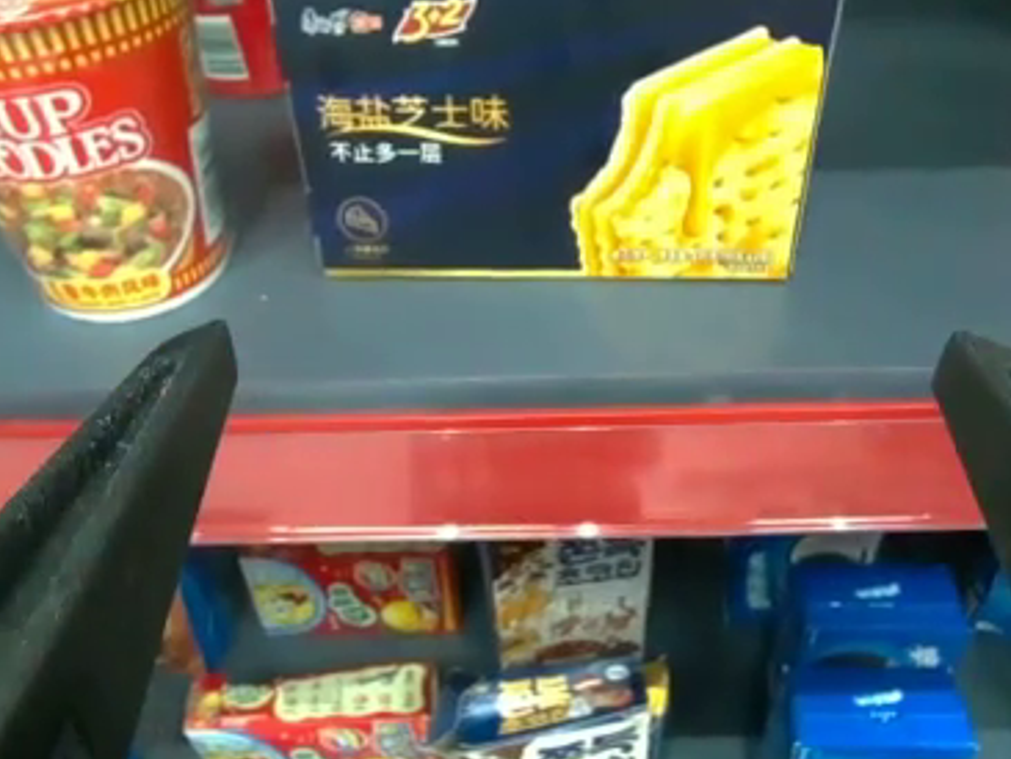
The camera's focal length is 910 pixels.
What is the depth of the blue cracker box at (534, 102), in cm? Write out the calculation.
Real span ≈ 15.6 cm
Edge pixels: (291, 102), (824, 102)
Span in pixels = 824 - 291 = 533 px
Distance from the camera = focal length * real span / span in pixels = 910 * 15.6 / 533 = 26.6 cm
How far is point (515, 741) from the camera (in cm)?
45.6
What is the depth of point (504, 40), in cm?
25.3
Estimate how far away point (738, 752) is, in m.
0.604
